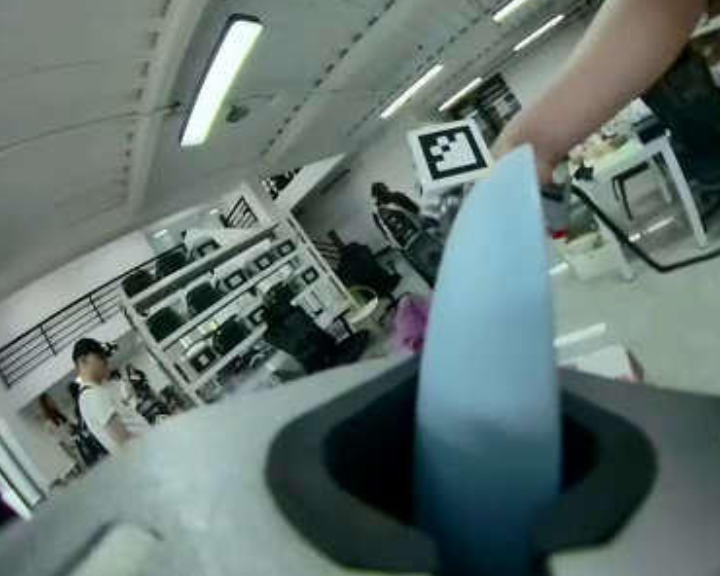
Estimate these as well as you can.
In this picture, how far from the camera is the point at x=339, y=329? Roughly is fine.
Close to 305 cm.

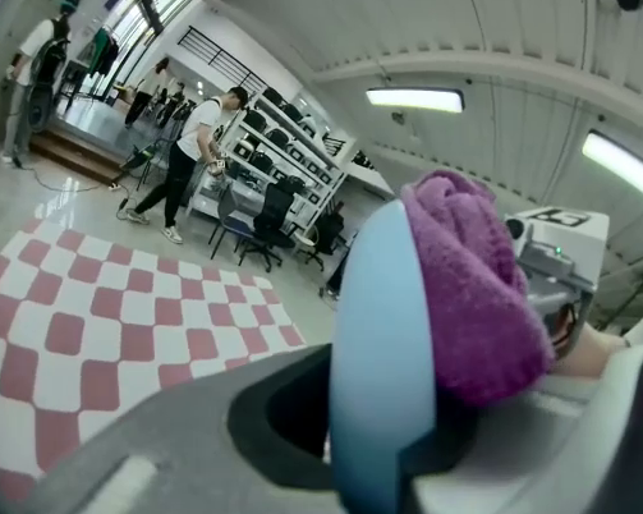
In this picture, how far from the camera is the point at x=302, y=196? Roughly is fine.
Close to 332 cm.

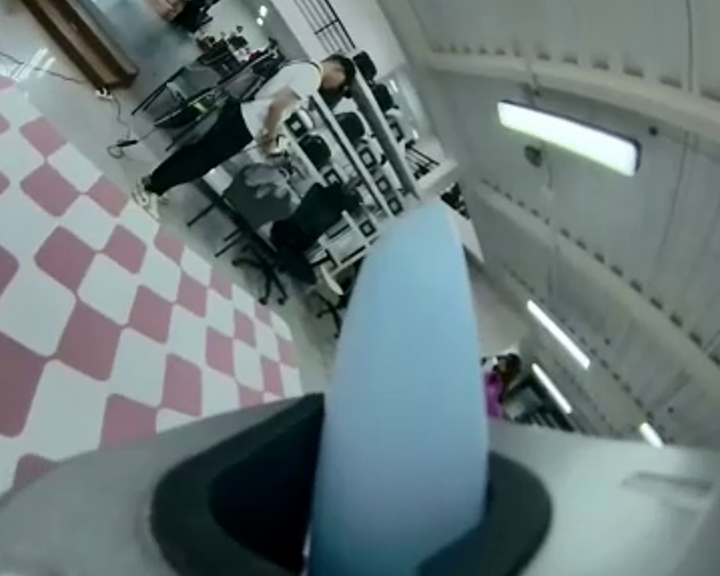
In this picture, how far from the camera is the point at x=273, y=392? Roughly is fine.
Close to 56 cm.

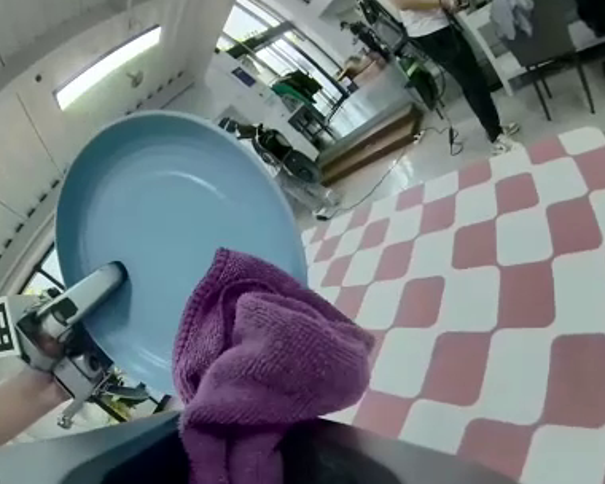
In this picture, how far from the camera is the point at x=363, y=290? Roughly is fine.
Close to 45 cm.

